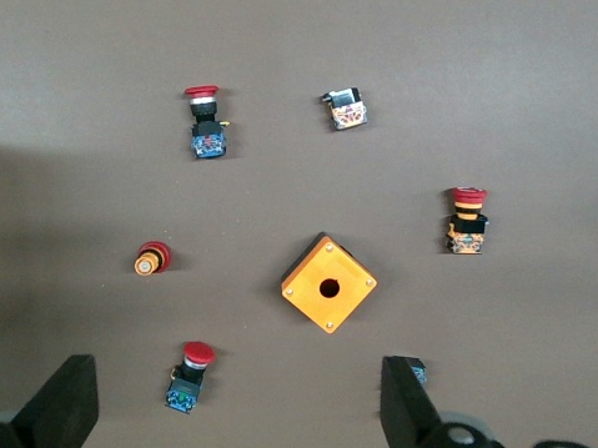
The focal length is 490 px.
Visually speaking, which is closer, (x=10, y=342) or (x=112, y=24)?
(x=112, y=24)

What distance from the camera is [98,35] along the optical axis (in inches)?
20.56

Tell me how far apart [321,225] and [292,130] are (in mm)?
115

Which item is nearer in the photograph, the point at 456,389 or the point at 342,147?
the point at 342,147

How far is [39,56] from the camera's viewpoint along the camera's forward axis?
1.716 feet

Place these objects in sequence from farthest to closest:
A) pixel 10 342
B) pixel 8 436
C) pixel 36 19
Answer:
pixel 10 342 > pixel 36 19 > pixel 8 436

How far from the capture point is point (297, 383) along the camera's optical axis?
0.604m

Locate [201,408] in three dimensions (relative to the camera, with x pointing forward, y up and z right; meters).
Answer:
(0.603, -0.230, -0.121)

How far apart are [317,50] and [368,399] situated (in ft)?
1.395

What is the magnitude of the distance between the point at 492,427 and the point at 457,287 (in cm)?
19.1

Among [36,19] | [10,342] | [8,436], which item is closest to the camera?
[8,436]

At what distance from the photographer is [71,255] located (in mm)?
563

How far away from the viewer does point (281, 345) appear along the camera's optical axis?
1.948 ft

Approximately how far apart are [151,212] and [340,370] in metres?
0.298

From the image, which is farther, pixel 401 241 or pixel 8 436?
pixel 401 241

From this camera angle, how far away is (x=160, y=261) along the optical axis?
0.543 m

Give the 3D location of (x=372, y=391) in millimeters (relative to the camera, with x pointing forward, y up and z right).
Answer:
(610, -207, 91)

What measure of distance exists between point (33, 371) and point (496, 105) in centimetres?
63.9

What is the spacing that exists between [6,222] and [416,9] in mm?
531

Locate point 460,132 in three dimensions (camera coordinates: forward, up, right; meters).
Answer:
(0.561, 0.105, 0.185)

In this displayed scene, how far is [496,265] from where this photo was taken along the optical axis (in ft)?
1.935

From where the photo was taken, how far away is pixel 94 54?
0.526 meters

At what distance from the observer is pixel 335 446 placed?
62.0cm
